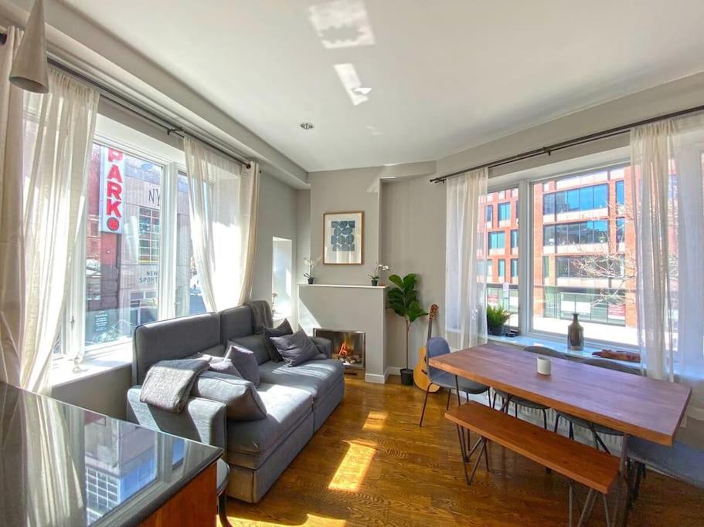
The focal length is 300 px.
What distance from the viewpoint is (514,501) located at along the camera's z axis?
6.15ft

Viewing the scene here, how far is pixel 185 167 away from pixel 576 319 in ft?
13.1

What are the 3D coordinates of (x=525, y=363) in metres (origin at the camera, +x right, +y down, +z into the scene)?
(1.28, 0.74, 2.18)

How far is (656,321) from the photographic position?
2096mm

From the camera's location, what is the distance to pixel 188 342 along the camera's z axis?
2.44 m

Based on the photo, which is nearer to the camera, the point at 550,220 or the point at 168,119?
the point at 168,119

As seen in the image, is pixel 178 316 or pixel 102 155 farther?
pixel 178 316

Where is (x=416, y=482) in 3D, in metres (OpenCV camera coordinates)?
(0.44, 1.50, 2.02)

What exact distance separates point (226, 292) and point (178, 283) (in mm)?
453

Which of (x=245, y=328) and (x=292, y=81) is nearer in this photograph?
(x=292, y=81)

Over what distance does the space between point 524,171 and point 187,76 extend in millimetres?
3086

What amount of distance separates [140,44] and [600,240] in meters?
3.90

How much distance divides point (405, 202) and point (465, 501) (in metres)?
3.26

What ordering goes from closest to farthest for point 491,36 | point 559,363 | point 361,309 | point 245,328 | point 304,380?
point 491,36, point 559,363, point 304,380, point 245,328, point 361,309

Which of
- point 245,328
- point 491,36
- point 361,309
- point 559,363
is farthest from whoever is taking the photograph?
point 361,309

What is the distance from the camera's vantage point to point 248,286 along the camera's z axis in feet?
11.1

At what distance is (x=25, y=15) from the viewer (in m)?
1.48

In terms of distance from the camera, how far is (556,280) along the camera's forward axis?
9.87 feet

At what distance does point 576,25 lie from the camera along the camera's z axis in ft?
5.45

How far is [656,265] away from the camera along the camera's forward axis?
2.10m

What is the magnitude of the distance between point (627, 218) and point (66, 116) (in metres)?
4.15

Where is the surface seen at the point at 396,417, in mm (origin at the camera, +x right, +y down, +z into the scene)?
(438, 1510, 2887)

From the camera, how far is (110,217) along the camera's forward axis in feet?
7.63
